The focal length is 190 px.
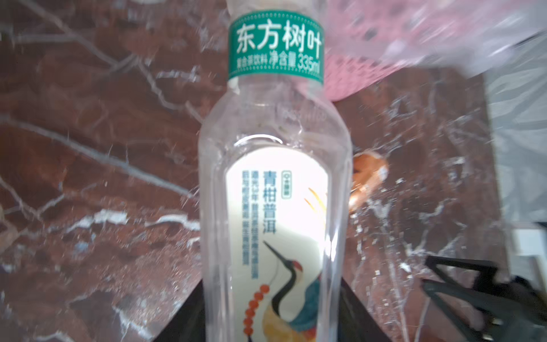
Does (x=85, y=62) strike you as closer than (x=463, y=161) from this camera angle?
Yes

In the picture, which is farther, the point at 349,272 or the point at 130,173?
the point at 349,272

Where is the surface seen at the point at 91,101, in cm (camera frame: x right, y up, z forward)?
(-21.6, 7.7, 22.8)

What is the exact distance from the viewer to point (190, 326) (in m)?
0.063

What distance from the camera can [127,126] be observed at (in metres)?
0.238

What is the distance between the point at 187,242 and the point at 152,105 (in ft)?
0.566

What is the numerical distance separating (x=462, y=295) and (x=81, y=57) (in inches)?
20.36

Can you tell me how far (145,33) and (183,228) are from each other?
249 millimetres

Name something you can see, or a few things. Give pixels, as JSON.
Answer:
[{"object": "pink bin", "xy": [368, 63]}, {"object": "clear plastic bottle", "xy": [275, 183]}]

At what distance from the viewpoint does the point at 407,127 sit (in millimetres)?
429

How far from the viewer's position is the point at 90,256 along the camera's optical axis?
0.211 metres

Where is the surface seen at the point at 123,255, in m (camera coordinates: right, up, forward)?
(-0.173, -0.092, 0.222)

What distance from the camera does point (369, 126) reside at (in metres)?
0.387

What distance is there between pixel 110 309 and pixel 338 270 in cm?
27.1

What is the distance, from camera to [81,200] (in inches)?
8.43

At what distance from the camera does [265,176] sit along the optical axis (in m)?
0.058

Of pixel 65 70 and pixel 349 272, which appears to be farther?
pixel 349 272

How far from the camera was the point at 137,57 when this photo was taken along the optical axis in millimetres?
251
